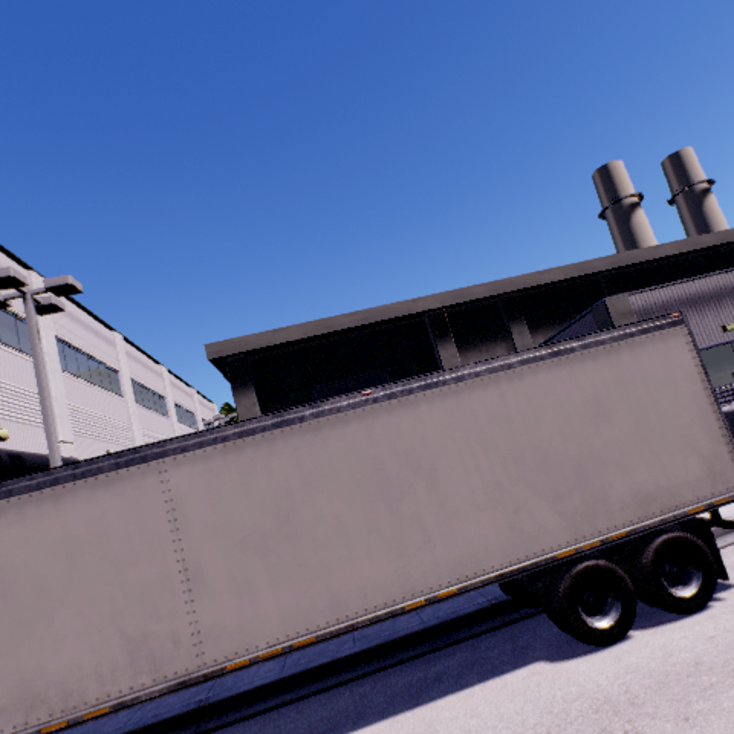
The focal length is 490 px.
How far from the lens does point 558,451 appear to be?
255 inches

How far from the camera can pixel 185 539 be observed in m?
5.93

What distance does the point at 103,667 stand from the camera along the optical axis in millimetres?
5537

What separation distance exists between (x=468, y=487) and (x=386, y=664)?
348cm

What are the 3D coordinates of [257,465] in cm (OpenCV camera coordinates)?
(-135, 127, 620)

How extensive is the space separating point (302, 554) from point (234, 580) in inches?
32.7

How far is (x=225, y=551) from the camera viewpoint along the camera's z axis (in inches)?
233

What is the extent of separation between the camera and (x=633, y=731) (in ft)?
13.7

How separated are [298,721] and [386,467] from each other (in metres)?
3.80

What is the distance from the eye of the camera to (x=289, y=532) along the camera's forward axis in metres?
6.01

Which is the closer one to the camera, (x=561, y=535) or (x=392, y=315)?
(x=561, y=535)

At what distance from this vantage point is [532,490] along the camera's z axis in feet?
20.7

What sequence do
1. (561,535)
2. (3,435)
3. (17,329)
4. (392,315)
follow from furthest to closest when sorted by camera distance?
1. (392,315)
2. (17,329)
3. (3,435)
4. (561,535)

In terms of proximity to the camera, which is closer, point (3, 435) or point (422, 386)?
point (422, 386)

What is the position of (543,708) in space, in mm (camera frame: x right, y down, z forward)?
(1936, 3758, 5003)

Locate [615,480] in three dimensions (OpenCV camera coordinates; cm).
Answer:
(343, 160, 642)

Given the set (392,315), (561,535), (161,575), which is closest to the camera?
(161,575)

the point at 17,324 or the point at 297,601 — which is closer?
the point at 297,601

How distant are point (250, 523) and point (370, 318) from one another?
18.5 m

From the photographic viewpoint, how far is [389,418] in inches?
254

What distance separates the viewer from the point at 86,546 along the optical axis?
230 inches

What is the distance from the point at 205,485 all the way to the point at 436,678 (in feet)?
13.7

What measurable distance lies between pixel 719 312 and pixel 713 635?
15.5 metres
